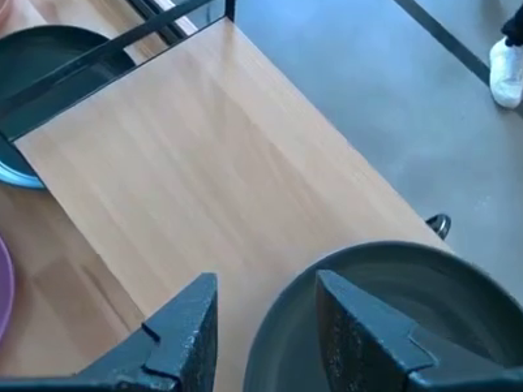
| camera depth of the black plate at (408,274) | 0.255 metres |
| fingertip-to-black frame rail at (8,108) distance | 0.237 metres |
| fingertip-to-black plate at (408,274) lateral offset | right: 0.098 metres |
